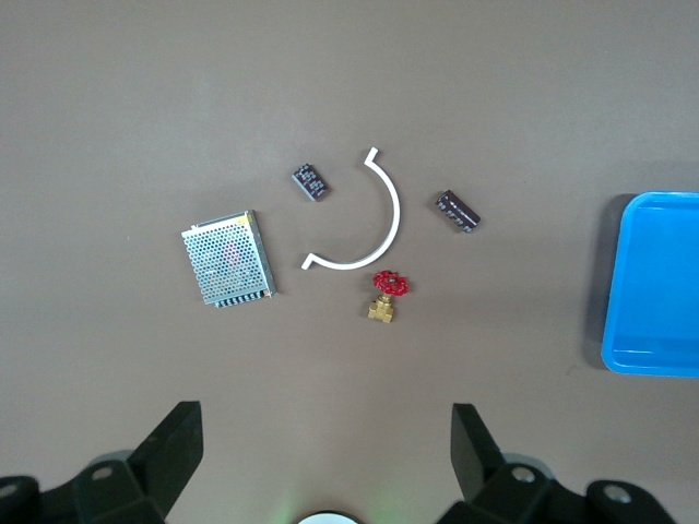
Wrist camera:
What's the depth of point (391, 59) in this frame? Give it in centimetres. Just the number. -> 57.7
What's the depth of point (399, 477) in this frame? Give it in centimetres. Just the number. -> 70.5
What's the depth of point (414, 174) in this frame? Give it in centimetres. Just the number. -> 60.6
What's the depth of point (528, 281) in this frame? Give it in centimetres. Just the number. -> 62.8
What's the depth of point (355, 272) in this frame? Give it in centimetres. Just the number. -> 63.8
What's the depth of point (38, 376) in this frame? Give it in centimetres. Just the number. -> 69.8
